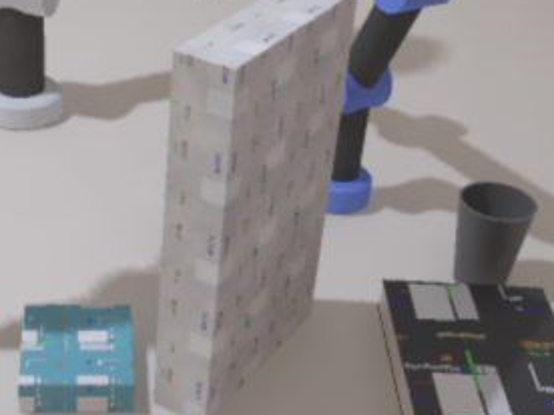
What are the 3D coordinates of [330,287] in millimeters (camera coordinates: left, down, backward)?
(-54, 83, -1183)

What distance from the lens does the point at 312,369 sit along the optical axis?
41.91 inches

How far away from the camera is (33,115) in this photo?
1.400 meters

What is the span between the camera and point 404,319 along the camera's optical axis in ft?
3.581

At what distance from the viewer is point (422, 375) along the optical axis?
3.352ft

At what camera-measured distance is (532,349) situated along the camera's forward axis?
1072 millimetres

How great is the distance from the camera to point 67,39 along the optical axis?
166.2 cm

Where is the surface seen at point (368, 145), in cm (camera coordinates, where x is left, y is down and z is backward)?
(-11.4, -7.8, -146.3)

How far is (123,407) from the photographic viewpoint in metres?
0.983

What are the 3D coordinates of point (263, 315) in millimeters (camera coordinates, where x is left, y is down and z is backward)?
(12, 97, -1021)

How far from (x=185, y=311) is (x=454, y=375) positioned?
258mm

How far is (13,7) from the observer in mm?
1343

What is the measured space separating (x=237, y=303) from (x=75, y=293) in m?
0.241

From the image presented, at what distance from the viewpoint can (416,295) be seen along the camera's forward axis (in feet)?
3.701
